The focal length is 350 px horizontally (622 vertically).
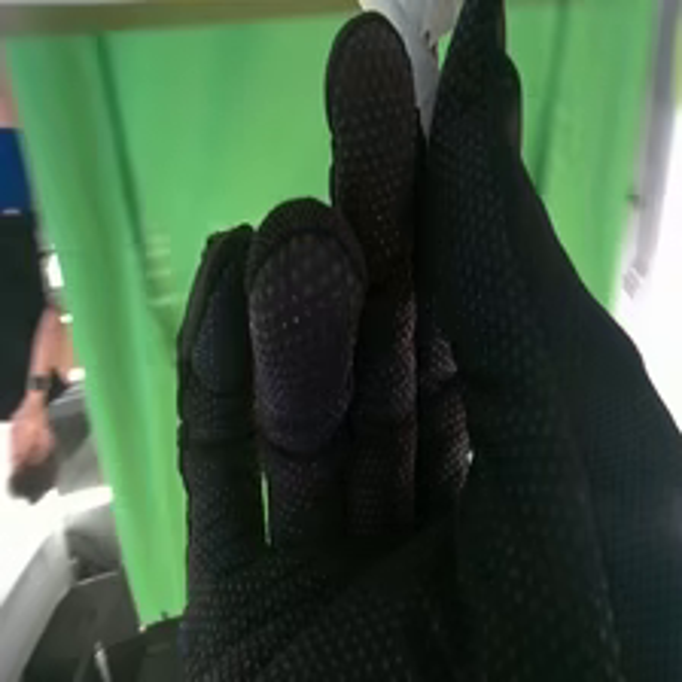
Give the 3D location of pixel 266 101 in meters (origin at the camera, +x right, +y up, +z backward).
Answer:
(-0.241, 0.413, -1.063)

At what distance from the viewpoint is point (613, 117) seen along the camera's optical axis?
1.25m

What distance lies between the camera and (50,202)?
0.98 metres

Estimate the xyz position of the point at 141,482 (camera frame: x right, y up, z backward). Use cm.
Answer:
(-71.6, -28.6, -120.6)

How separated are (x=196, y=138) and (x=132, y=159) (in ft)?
0.62

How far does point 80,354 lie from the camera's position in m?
1.06

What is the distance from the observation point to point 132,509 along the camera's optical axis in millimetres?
1217

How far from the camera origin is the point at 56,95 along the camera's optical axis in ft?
3.14

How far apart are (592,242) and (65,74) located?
1.78m

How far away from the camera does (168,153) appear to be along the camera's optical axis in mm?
1038

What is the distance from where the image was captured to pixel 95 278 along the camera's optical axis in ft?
3.42

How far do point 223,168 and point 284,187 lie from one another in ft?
0.62

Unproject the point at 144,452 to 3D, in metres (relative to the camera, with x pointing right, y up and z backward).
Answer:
(-0.692, -0.221, -1.184)

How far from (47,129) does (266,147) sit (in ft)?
1.98

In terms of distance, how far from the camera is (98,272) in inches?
41.12

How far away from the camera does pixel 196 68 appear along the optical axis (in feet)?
3.30

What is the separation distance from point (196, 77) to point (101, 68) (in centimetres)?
26.0

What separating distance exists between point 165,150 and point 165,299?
26.1 cm
